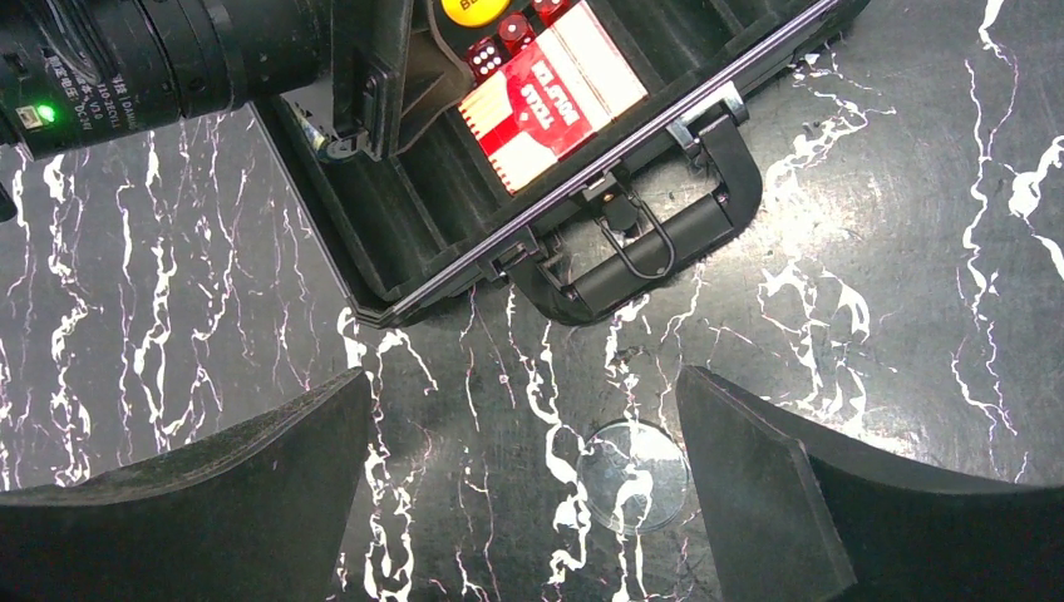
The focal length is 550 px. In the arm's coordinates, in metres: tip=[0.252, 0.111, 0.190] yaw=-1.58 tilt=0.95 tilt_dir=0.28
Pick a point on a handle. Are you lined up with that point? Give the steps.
Handle: at (714, 218)
Spot straight below the gripper: (637, 345)
Offset right in the image ≈ 0.043 m
Offset up in the image ≈ 0.067 m
Image right, in the arm's axes = (cos(yaw), sin(yaw)) = (cos(-1.58), sin(-1.58)) = (-0.009, -1.000)
Image up, in the arm's axes = (-sin(yaw), cos(yaw)) = (1.000, -0.009)
Move = offset right × image right + offset up × image up = 0.043 × (-0.009, -1.000) + 0.067 × (1.000, -0.009) = (0.067, -0.044) m
Goal = tip + move = (0.252, 0.111) + (0.067, -0.044) = (0.319, 0.067) m
Length of the move = √(0.067² + (-0.044)²) = 0.080 m
Lined up (within 0.02 m)? 0.080 ≥ 0.02, so no
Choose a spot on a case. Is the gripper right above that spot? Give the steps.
Case: at (427, 231)
Spot straight below the gripper: (637, 345)
Offset right in the image ≈ -0.129 m
Offset up in the image ≈ 0.071 m
Image right, in the arm's axes = (cos(yaw), sin(yaw)) = (cos(-1.58), sin(-1.58)) = (-0.009, -1.000)
Image up, in the arm's axes = (-sin(yaw), cos(yaw)) = (1.000, -0.009)
Move = offset right × image right + offset up × image up = -0.129 × (-0.009, -1.000) + 0.071 × (1.000, -0.009) = (0.072, 0.128) m
Goal = tip + move = (0.252, 0.111) + (0.072, 0.128) = (0.324, 0.239) m
Length of the move = √(0.072² + 0.128²) = 0.147 m
Lined up (within 0.02 m)? 0.147 ≥ 0.02, so no
